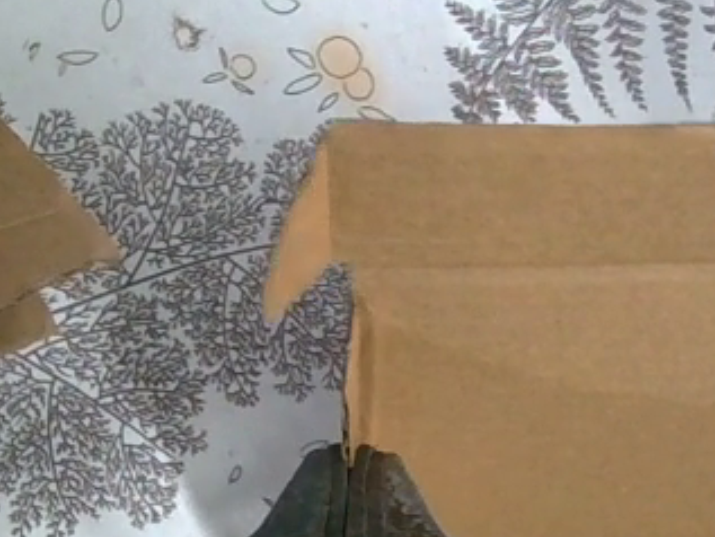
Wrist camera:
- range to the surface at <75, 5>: 20.2 cm.
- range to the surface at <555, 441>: 16.8 cm.
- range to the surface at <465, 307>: 14.5 cm.
